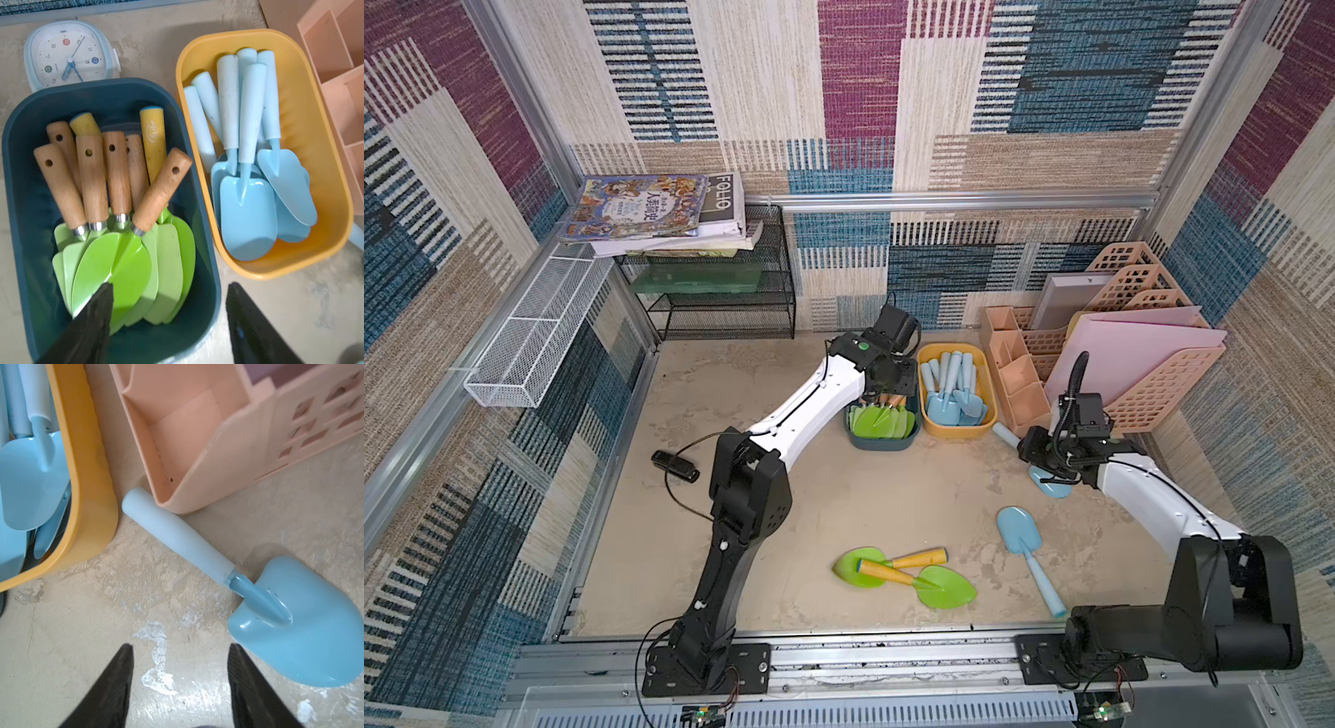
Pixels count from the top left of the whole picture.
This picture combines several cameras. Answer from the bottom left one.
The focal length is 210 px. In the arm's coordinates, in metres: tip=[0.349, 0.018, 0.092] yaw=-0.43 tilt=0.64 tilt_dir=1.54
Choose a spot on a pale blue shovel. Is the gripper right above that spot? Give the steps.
Pale blue shovel: at (300, 625)
Spot straight below the gripper: (208, 621)
Gap right in the image ≈ 0.064 m
Gap up in the image ≈ 0.006 m
Image right, in the arm's axes = (cos(yaw), sin(yaw)) = (cos(-0.43), sin(-0.43)) = (0.909, -0.417)
Image up, in the arm's axes = (-sin(yaw), cos(yaw)) = (0.417, 0.909)
Move = gap right × image right + gap up × image up = 0.064 × (0.909, -0.417) + 0.006 × (0.417, 0.909) = (0.061, -0.021) m
Target = tip + move = (0.349, 0.018) + (0.061, -0.021) = (0.410, -0.003) m
Length of the move = √(0.061² + (-0.021)²) = 0.065 m
Lined up (within 0.02 m)? 0.065 ≥ 0.02, so no
